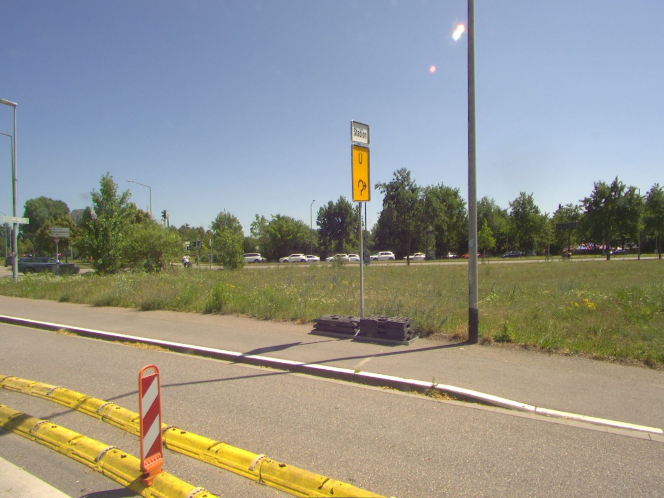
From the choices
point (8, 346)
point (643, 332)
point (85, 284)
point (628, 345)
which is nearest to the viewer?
point (628, 345)

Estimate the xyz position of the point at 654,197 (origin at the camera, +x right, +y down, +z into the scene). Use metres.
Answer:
(44.80, -6.86, 56.30)

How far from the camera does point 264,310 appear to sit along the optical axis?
9.13 meters

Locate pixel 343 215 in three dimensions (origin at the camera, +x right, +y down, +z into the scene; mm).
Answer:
(1916, -5443, 68363)

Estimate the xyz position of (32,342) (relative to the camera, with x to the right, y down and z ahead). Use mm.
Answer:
(-5438, 1644, 7425)

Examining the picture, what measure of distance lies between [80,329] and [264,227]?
61.5 m

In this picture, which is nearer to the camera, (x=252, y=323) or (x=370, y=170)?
(x=370, y=170)

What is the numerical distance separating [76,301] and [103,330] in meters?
5.71

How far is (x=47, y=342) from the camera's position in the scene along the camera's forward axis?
7485 mm

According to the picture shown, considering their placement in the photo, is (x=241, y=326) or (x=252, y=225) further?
(x=252, y=225)

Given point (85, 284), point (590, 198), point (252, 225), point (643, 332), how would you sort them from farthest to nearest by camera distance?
1. point (252, 225)
2. point (590, 198)
3. point (85, 284)
4. point (643, 332)

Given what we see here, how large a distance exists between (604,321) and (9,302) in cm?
1603

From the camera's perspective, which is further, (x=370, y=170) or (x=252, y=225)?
(x=252, y=225)

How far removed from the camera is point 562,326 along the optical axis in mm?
7165

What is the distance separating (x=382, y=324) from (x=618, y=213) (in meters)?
57.7

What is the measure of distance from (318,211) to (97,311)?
6029cm

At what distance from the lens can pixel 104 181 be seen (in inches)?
986

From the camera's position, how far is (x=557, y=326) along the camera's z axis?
6.66 meters

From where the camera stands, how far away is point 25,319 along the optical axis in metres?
9.78

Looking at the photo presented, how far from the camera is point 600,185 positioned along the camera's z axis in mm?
55625

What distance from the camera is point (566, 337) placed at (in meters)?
6.24

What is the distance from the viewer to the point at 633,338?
6.07 metres

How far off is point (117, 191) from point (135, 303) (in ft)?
51.9
